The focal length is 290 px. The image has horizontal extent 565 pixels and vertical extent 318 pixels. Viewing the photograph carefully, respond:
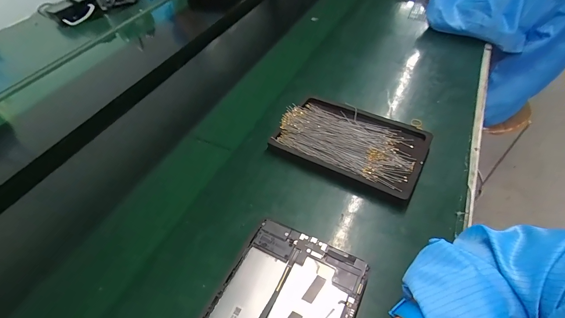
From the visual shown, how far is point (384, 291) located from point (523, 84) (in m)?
0.736

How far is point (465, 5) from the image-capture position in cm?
65.8

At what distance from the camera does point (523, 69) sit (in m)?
0.713

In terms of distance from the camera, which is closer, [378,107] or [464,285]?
[464,285]

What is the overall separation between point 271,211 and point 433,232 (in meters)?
0.233

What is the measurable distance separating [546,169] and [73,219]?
5.650 feet

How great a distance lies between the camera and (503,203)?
122.2 centimetres

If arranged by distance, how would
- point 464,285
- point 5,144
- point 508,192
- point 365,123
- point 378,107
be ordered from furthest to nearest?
point 508,192 > point 5,144 > point 378,107 > point 365,123 > point 464,285

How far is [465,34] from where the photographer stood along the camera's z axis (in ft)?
2.254

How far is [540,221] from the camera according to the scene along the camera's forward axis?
1.205 meters

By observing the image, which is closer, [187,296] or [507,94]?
[187,296]

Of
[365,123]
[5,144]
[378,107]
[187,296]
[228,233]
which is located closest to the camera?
[187,296]

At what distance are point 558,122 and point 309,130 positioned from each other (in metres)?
1.312

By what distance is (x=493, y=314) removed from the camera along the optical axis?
9.34 inches

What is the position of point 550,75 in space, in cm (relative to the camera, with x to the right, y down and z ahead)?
(70.4, -21.8, 74.2)

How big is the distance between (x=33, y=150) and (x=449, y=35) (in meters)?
1.492

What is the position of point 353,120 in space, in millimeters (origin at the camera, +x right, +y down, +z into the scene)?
(133, -72, 532)

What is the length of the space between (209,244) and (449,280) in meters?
0.309

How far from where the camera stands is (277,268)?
1.160 ft

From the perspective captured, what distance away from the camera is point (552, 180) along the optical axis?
1.248 m

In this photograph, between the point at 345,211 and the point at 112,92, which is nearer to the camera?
the point at 345,211

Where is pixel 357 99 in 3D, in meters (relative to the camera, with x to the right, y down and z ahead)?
(0.165, -0.129, 0.625)

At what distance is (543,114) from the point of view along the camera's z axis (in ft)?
3.876
